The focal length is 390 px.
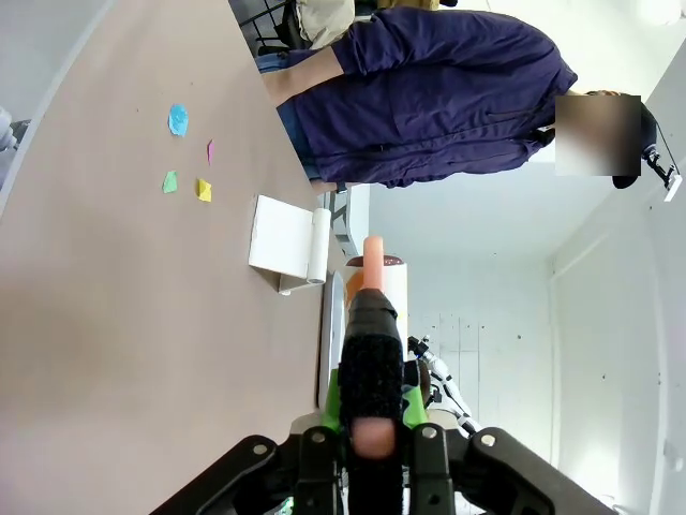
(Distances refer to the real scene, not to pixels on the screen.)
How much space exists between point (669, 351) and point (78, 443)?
2.60 metres

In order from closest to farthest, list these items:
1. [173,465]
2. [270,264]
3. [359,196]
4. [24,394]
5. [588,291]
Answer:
[24,394], [173,465], [270,264], [359,196], [588,291]

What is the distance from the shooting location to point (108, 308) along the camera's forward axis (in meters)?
0.24

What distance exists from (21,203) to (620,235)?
122.56 inches

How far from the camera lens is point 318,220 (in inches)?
21.64

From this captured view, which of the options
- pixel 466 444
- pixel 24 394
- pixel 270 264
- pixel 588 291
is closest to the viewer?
pixel 466 444

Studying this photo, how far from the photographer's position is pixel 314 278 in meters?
0.53

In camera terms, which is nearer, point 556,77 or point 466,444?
point 466,444

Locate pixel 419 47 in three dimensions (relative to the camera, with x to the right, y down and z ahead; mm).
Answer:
(156, -440, 702)

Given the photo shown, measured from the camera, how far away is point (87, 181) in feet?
0.71

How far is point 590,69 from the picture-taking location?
2003mm

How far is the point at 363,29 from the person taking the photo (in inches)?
27.95

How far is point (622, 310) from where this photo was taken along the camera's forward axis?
226.4 centimetres

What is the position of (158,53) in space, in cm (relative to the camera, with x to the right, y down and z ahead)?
(-16.1, -18.3, 27.7)

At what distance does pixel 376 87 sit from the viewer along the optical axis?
0.76m

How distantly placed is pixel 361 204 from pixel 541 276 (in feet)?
8.58

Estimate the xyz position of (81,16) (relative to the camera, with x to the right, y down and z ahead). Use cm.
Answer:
(-17.9, -16.8, 18.3)

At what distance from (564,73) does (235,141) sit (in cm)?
77.7

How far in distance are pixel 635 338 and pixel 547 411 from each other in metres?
1.38

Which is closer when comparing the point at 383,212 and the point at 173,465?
the point at 173,465

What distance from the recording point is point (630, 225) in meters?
2.21

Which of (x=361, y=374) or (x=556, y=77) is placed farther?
(x=556, y=77)

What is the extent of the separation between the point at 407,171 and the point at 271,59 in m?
0.43
